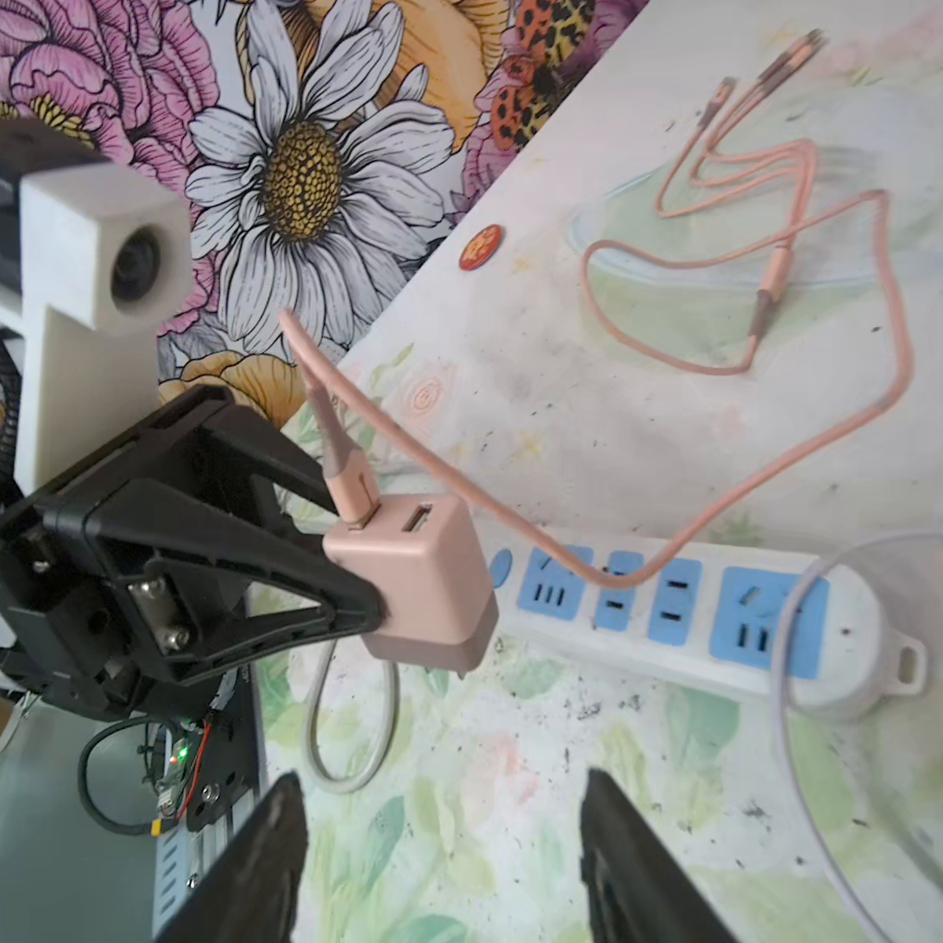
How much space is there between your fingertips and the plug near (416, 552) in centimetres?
5.9
